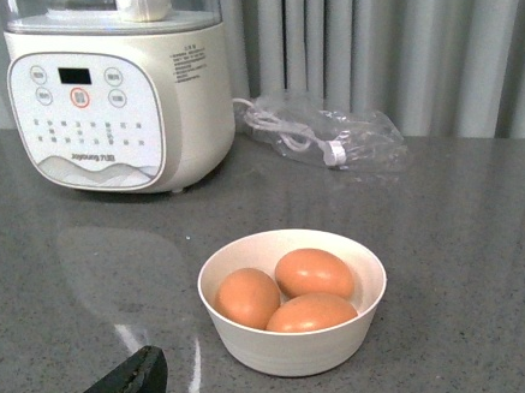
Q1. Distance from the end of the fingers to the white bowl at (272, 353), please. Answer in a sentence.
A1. The gap between the jaw tips and the white bowl is about 177 mm.

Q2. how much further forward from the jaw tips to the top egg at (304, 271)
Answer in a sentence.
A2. Counting only the direction the gripper points, the top egg at (304, 271) is ahead of the jaw tips by 198 mm.

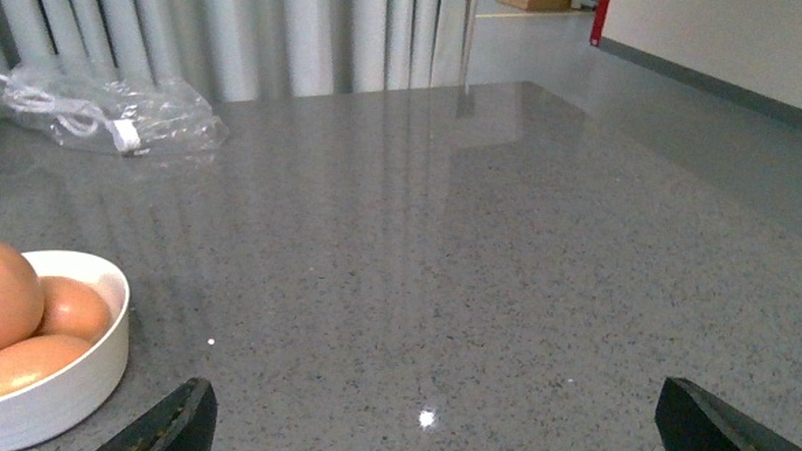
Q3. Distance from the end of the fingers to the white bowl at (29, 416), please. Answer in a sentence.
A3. The gap between the jaw tips and the white bowl is about 219 mm.

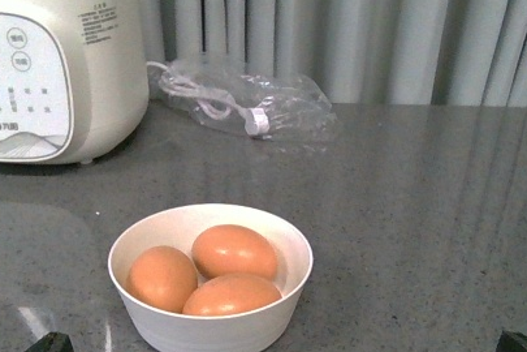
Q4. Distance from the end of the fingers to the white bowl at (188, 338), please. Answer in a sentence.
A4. The gap between the jaw tips and the white bowl is about 175 mm.

